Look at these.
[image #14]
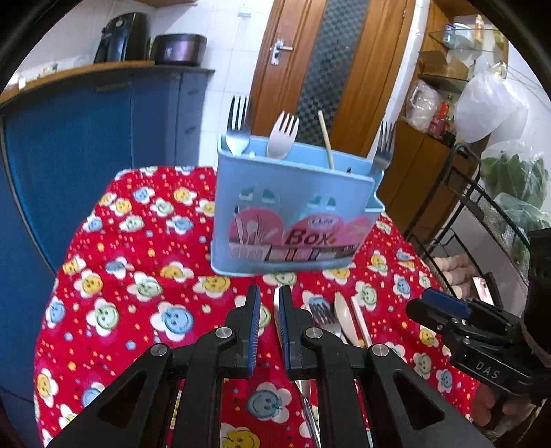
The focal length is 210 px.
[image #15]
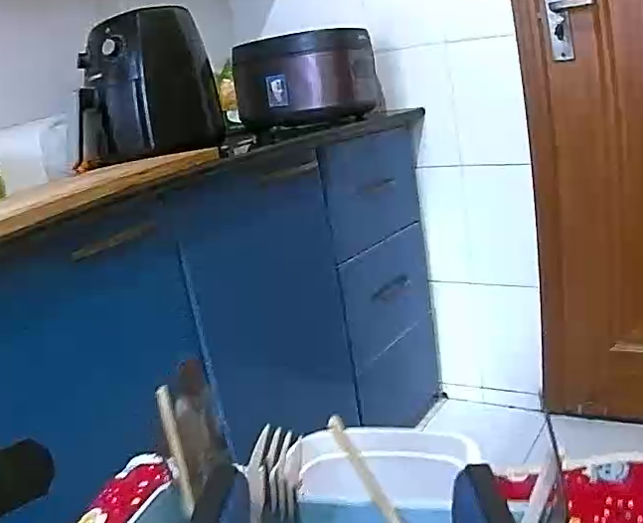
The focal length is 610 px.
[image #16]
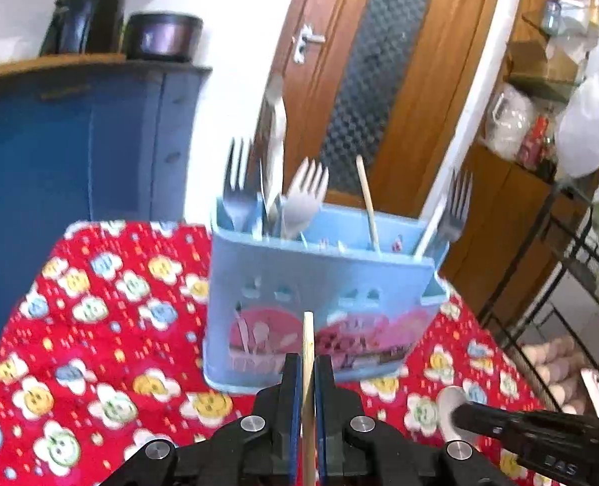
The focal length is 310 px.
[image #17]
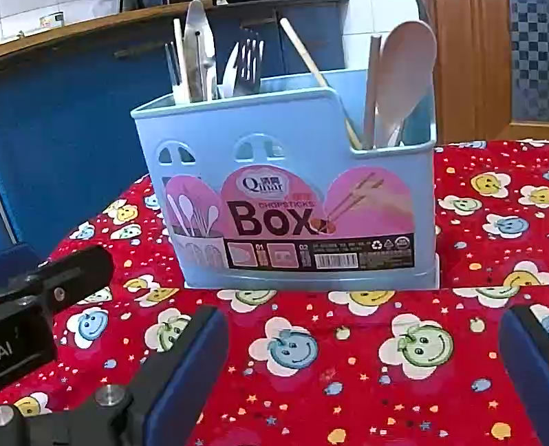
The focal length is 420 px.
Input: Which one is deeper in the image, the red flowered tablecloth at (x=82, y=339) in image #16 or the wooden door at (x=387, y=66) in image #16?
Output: the wooden door
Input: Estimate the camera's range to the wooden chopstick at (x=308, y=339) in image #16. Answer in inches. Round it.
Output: 5 inches
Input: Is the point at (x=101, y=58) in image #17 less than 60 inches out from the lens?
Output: yes
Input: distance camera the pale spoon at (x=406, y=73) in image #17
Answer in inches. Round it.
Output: 8 inches
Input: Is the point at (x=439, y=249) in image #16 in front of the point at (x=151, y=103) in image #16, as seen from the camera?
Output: yes
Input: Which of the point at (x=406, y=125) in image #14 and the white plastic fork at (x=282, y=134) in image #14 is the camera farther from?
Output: the point at (x=406, y=125) in image #14
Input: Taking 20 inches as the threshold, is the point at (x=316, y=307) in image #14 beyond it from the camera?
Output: no
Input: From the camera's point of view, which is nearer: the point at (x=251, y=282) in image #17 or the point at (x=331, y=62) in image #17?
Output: the point at (x=251, y=282) in image #17
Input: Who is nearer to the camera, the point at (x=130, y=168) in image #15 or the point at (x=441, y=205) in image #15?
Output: the point at (x=130, y=168) in image #15
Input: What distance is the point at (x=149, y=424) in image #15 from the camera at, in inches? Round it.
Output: 32 inches
